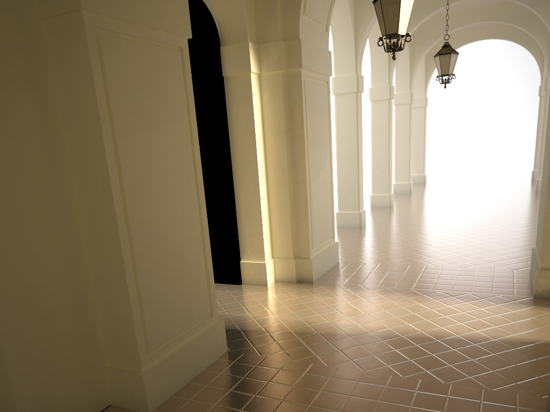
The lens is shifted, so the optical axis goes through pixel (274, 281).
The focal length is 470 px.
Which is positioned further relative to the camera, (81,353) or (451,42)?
(451,42)

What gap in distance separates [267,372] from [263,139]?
4425 mm

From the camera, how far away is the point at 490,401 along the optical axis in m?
4.42

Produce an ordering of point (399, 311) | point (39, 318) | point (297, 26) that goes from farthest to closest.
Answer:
point (297, 26)
point (399, 311)
point (39, 318)

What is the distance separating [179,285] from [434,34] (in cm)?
1738

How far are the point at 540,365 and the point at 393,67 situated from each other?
13155 mm

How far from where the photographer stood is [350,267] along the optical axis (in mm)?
9283

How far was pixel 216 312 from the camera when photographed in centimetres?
572

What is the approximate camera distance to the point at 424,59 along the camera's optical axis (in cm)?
2118

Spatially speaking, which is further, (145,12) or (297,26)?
(297,26)

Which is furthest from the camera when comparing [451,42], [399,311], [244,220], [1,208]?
[451,42]

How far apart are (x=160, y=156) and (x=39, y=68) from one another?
4.03 ft

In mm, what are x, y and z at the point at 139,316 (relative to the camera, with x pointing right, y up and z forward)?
(-1294, -337, 4489)

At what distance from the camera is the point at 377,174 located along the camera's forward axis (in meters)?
16.4

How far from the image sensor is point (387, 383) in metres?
4.88

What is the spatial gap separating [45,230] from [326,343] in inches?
136

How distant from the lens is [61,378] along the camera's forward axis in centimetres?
427

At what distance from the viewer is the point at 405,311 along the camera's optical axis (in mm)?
6796

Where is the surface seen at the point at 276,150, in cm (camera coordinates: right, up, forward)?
(2, 222, 801)

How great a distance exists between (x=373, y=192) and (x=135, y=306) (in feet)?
44.4

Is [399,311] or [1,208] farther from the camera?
[399,311]

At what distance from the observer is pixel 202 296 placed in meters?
5.42

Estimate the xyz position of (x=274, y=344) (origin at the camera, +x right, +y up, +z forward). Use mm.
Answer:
(-3, -809, 6016)
